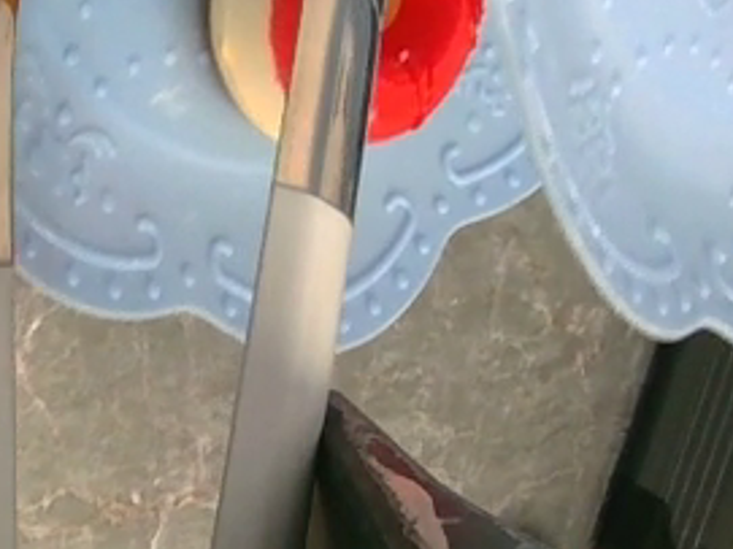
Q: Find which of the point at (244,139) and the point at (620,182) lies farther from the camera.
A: The point at (244,139) is the more distant one.
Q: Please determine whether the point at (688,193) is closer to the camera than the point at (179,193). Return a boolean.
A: true
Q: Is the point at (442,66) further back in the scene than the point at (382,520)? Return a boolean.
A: true
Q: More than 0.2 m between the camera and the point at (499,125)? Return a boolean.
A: true
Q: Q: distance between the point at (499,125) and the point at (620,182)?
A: 0.159 m or so.
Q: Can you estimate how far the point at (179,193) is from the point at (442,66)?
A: Looks like 0.064 m.
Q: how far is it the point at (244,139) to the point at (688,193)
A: They're about 0.108 m apart.
